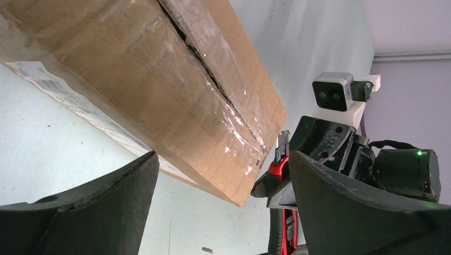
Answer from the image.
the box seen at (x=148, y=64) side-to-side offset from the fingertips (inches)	left: 1.4
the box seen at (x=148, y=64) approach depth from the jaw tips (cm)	1.0
